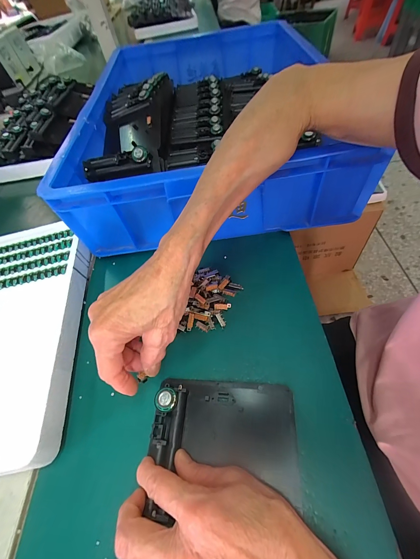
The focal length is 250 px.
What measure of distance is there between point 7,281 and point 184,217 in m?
0.304

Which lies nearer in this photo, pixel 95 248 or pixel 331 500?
pixel 331 500

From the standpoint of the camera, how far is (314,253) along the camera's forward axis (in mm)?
1063

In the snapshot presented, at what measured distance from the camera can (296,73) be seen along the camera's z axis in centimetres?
23.5

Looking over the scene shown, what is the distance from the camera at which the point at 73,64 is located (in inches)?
43.74

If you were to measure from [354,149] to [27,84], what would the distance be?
1301 millimetres

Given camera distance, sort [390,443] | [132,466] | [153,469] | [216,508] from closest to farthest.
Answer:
[216,508] → [153,469] → [132,466] → [390,443]

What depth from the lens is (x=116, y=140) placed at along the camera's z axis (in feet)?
1.485

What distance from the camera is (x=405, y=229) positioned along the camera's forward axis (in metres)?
1.301

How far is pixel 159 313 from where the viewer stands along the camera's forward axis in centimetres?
18.9

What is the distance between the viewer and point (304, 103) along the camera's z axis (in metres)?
0.224

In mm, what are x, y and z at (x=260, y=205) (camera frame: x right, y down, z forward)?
(65, -95, 320)

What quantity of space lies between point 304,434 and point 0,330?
37.6 cm

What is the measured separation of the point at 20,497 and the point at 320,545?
253mm

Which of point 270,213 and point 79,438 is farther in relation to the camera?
point 270,213

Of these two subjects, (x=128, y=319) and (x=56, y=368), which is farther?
(x=56, y=368)

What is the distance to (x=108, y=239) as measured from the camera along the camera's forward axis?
358 mm

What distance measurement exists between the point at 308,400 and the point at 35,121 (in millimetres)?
768

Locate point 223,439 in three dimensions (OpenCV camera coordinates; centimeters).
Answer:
(1.2, 14.7, 22.8)

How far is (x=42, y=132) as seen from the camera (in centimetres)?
52.9

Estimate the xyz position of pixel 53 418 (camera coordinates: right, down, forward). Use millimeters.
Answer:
(-148, 131, 235)

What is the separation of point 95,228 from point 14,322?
6.29 inches

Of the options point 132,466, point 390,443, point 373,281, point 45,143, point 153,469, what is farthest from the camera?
point 373,281
